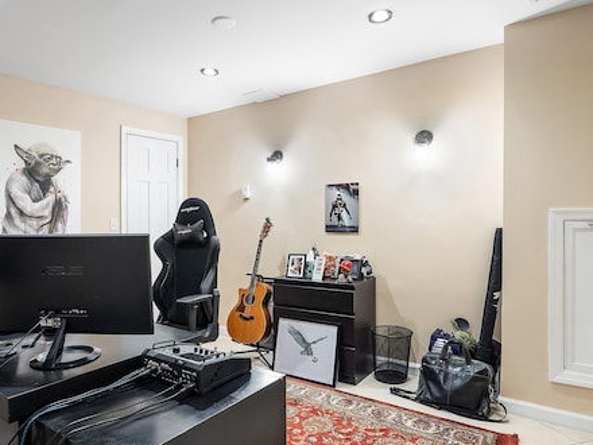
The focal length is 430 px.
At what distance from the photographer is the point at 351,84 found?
390 cm

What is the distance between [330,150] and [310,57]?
91 cm

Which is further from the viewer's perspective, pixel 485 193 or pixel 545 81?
pixel 485 193

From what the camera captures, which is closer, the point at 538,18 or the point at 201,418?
the point at 201,418

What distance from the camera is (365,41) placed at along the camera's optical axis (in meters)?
3.12

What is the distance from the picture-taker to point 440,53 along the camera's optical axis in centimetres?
337

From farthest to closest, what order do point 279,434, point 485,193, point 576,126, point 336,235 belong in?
point 336,235, point 485,193, point 576,126, point 279,434

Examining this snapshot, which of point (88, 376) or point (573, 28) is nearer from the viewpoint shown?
point (88, 376)

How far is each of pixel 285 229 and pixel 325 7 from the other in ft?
7.16

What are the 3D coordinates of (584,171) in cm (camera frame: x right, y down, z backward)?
(169, -29, -267)

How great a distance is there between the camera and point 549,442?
8.05ft

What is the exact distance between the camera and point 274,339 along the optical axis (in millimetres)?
3695

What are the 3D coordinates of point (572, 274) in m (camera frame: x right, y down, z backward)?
(1.65, 0.32, -2.67)

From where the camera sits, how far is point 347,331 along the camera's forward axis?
3.34 meters

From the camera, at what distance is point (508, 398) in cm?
284

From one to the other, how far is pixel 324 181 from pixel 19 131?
275 centimetres

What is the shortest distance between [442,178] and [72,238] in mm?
2849

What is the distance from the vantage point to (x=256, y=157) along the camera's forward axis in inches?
179

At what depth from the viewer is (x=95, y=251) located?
4.47ft

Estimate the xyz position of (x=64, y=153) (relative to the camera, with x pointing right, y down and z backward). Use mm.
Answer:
(-2213, -657, -3939)

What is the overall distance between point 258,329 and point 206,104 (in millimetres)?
2452

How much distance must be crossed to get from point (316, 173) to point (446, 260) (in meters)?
1.44

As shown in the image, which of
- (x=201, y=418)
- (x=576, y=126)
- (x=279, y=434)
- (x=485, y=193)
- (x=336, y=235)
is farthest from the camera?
(x=336, y=235)
